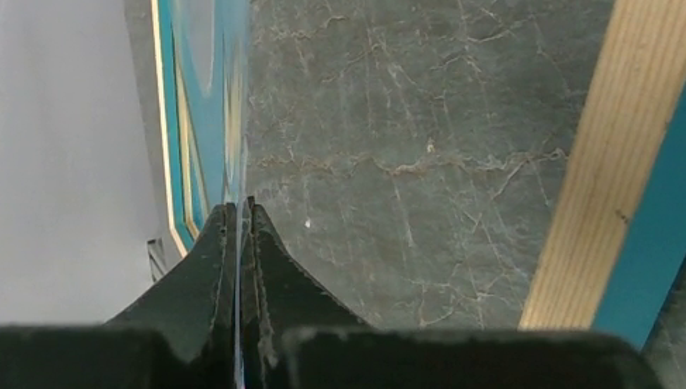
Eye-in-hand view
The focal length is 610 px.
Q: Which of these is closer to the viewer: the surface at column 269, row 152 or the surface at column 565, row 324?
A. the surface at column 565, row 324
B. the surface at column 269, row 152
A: A
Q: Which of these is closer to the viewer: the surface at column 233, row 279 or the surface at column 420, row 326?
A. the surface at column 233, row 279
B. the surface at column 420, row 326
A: A
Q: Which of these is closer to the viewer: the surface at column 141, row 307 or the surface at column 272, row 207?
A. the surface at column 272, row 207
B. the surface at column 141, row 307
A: B
